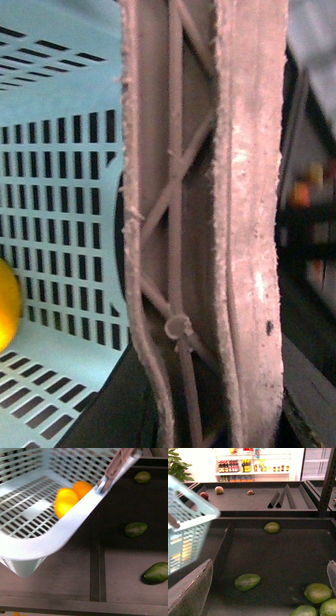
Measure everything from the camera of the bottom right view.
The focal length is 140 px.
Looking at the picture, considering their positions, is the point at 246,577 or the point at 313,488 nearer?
the point at 246,577

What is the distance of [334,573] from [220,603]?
19.06 inches

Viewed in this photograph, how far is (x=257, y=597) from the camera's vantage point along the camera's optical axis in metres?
0.501

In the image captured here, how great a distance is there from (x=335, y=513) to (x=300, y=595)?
58.9 cm

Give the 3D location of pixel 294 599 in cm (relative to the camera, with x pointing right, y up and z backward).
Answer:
(15.0, -23.7, -48.0)

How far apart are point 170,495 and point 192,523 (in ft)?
0.797

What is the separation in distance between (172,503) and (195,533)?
218 mm

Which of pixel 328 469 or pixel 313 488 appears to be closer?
pixel 328 469

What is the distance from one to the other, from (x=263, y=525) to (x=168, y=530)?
634 millimetres

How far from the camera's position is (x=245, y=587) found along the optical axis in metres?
0.504

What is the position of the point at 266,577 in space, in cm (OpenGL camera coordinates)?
(5.9, -18.6, -57.4)

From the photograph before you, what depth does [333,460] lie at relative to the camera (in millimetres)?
666

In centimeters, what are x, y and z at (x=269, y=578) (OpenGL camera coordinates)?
(7.4, -19.1, -56.6)

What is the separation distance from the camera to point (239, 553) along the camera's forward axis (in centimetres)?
71.4

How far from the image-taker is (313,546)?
2.397ft

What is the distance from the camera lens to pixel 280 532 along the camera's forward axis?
2.790 feet

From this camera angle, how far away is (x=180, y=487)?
1.417 feet

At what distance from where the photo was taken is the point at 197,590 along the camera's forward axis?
0.079 meters

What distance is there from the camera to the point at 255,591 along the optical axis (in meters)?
0.521

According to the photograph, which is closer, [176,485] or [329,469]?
[176,485]

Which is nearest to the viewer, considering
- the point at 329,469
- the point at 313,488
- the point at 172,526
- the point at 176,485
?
the point at 172,526

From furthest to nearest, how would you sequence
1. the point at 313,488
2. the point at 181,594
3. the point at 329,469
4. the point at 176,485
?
the point at 313,488, the point at 329,469, the point at 176,485, the point at 181,594

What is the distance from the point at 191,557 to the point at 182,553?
0.197 ft
